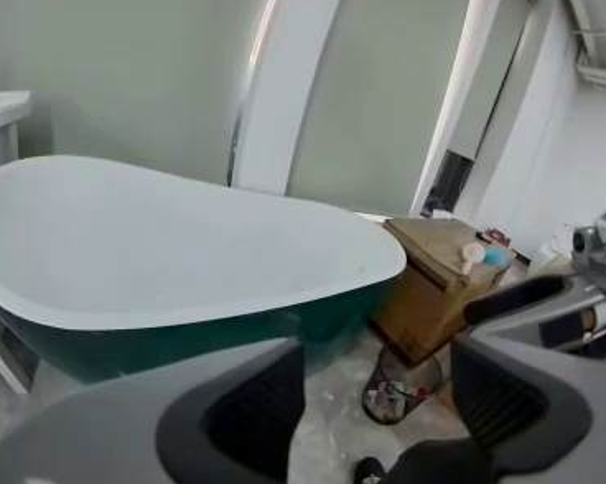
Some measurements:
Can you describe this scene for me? A wide-angle view from above a gripper shows a freestanding bathtub, white inside and dark green outside, in front of pale greenish-grey panels. To its right is a brown boxy piece with small items on top, and a black wastebasket with rubbish in it stands on the grey floor. The gripper's grey and black jaws fill the bottom of the view.
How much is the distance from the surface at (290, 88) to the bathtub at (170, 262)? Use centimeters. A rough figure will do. 77 centimetres
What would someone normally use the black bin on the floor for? Holding trash
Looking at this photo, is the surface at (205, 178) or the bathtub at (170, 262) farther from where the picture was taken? The surface at (205, 178)
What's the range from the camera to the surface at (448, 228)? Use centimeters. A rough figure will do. 117 centimetres
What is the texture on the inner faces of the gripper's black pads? Ridged
